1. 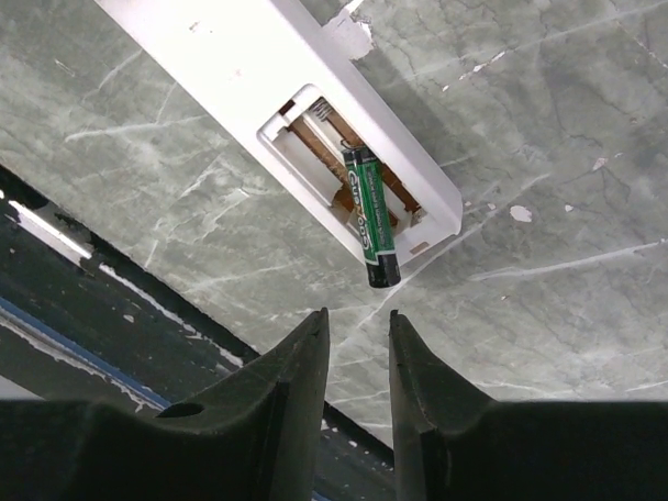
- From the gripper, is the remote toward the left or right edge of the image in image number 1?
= left
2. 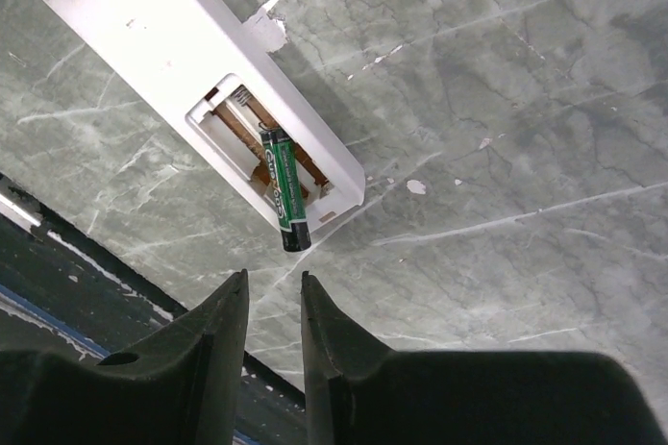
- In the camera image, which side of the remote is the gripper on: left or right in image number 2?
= right
